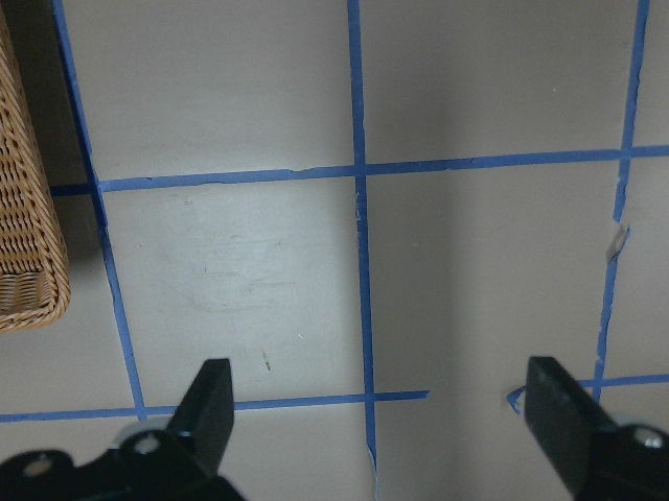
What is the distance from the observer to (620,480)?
82 mm

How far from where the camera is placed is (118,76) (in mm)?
412

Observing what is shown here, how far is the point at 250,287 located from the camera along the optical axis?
1.552 ft

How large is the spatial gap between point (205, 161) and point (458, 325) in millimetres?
289

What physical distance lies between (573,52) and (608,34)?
0.032m

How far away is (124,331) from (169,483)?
0.445m

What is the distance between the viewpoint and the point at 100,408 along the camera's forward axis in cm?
51.1

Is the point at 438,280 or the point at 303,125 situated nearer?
the point at 303,125

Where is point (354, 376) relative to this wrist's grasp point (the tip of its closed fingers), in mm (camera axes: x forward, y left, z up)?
(346, -1, -93)

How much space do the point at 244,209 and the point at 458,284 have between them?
217mm

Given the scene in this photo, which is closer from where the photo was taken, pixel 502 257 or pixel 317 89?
pixel 317 89

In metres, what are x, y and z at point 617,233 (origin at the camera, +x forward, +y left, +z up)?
(0.463, -0.260, 0.015)

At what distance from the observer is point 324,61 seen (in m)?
0.411

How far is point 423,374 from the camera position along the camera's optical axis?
19.94 inches

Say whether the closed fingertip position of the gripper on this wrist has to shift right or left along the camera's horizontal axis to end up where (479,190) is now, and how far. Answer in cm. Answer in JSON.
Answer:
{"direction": "right", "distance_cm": 11.3}

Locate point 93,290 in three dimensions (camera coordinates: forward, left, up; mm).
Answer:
(470, 240, -40)

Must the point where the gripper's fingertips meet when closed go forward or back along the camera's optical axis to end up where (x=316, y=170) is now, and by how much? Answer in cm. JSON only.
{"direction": "forward", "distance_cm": 28.0}

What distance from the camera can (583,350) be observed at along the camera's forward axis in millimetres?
501

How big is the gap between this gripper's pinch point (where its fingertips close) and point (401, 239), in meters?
0.309

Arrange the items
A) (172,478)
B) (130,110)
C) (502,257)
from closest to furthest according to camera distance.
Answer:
(172,478) → (130,110) → (502,257)

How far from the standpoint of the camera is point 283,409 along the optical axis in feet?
1.694

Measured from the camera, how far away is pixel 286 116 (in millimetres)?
424

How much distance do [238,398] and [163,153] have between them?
0.845 ft

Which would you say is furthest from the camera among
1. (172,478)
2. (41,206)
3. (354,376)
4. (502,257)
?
(354,376)

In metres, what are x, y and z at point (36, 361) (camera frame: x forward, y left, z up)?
(0.493, 0.310, -0.114)

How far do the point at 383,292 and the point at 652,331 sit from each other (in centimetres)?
28.0
